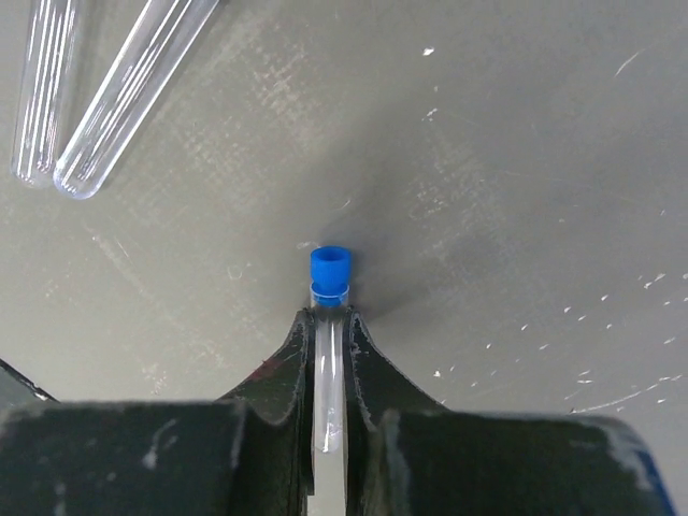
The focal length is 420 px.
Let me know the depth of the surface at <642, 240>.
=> 13.5 centimetres
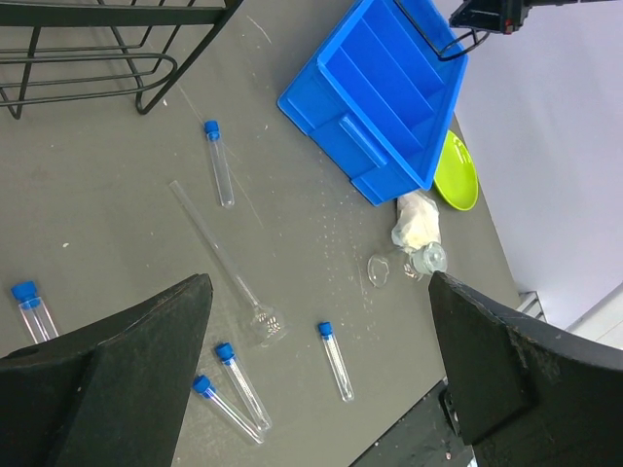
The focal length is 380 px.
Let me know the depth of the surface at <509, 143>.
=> 75.4 centimetres
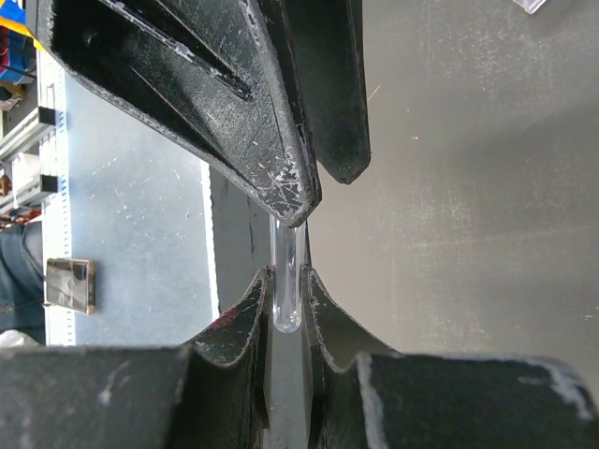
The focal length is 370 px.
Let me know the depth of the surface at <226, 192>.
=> 37.0 centimetres
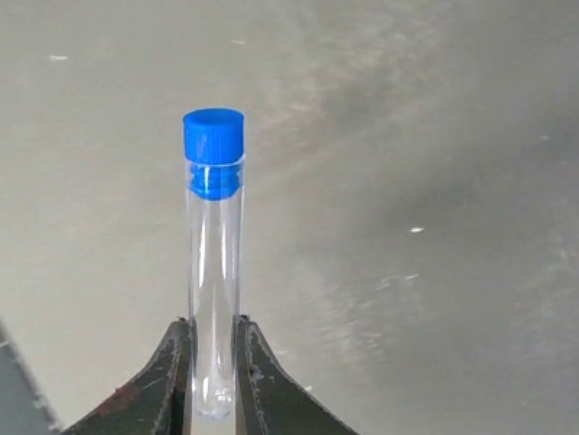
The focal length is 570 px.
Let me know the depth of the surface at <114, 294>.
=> 22.5 centimetres
